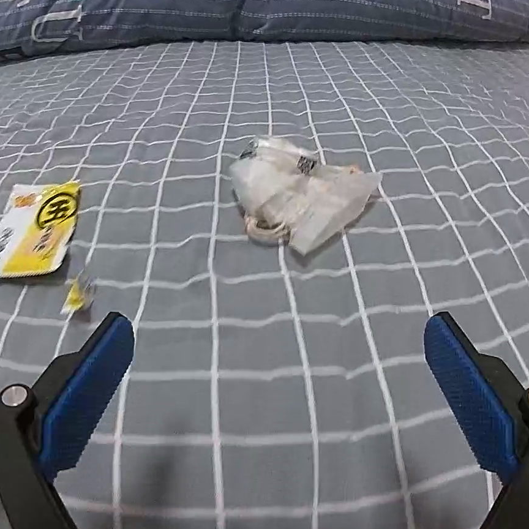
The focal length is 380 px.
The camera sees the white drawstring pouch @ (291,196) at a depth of 27.1 centimetres.
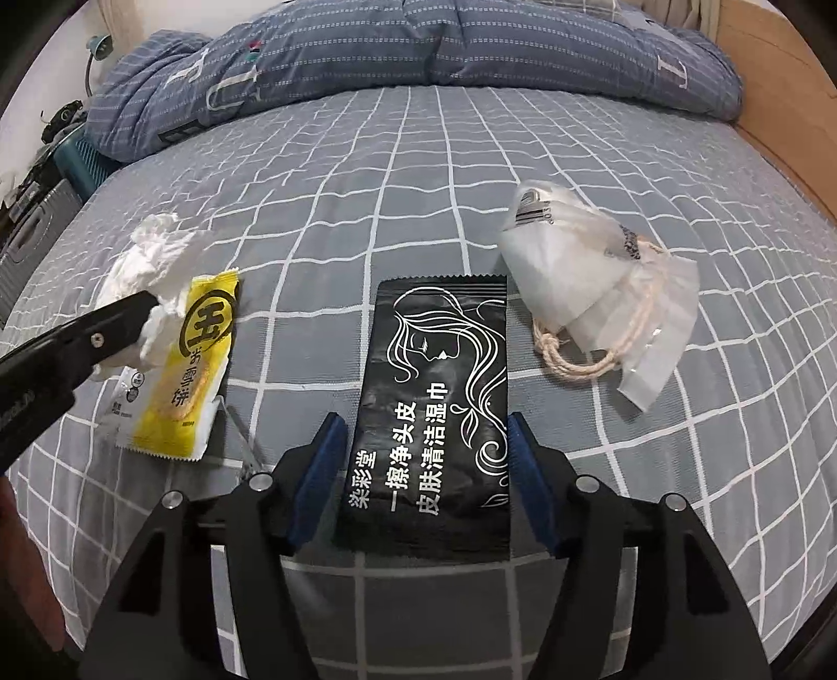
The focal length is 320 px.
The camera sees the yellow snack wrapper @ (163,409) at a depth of 11.3 centimetres.
